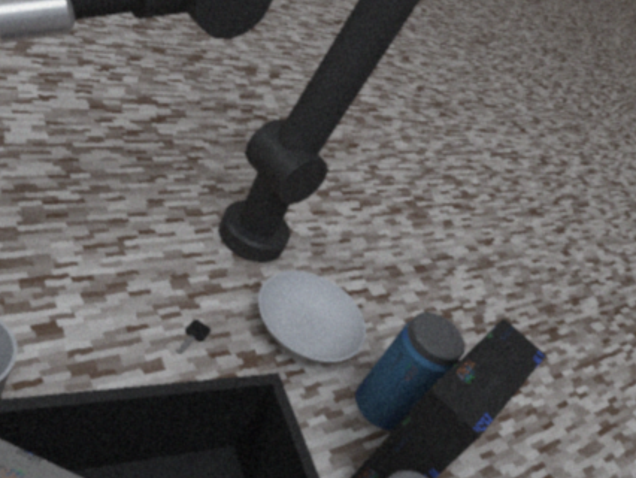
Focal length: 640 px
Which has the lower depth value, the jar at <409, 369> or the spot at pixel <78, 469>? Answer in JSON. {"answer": "spot at pixel <78, 469>"}
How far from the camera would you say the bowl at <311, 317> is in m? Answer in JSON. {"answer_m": 0.857}
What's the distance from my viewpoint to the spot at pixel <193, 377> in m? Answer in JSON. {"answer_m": 0.715}
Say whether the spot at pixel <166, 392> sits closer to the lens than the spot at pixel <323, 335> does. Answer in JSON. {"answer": true}
